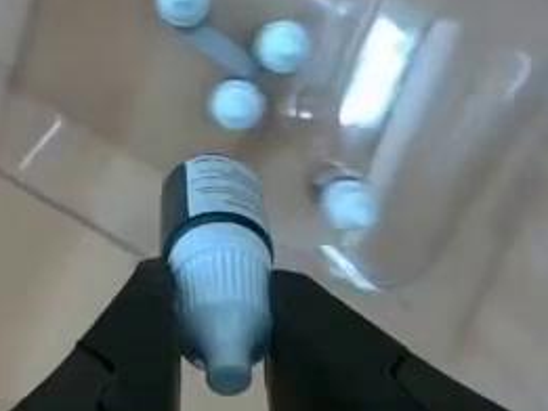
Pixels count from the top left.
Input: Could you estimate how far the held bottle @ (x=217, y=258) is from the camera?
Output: 98 mm
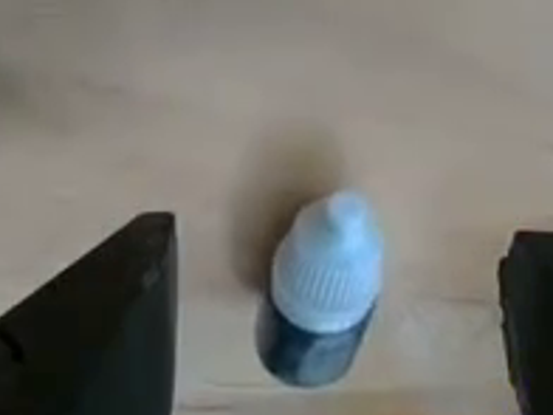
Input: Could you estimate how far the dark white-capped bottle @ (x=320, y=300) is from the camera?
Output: 147 mm
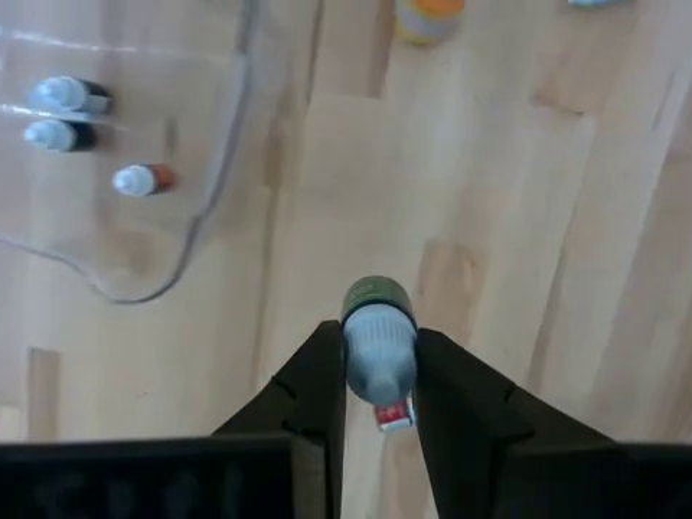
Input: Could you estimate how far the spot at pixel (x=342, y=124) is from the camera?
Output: 288 mm
